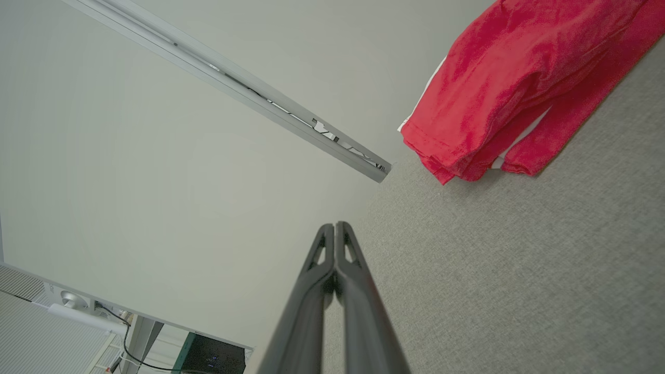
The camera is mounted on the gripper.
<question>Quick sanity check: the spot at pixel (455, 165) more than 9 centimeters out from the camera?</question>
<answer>Yes</answer>
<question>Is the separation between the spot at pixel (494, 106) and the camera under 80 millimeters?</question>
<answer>No</answer>
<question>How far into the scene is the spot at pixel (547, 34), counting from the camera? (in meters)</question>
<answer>About 0.170 meters from the camera.</answer>
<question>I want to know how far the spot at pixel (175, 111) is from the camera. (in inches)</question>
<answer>Maybe 27.1 inches.</answer>
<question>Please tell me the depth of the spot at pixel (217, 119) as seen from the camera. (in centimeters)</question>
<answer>Roughly 69.6 centimeters.</answer>
